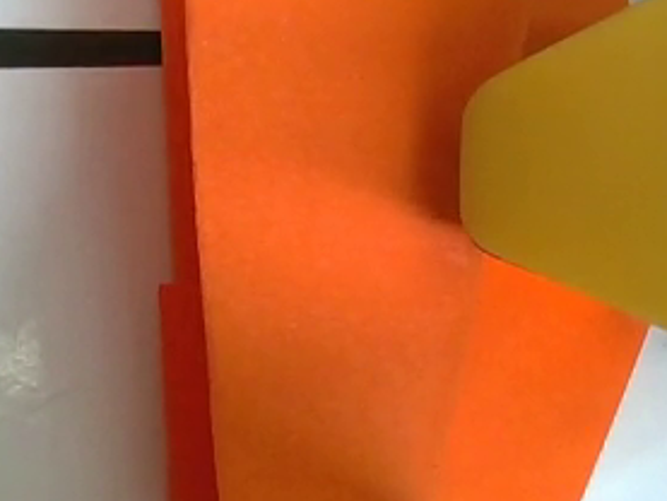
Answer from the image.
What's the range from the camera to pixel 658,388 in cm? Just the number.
15.8
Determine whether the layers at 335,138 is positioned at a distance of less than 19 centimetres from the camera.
Yes
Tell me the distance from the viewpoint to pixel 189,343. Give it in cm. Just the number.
10.4
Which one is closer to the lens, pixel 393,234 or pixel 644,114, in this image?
pixel 644,114
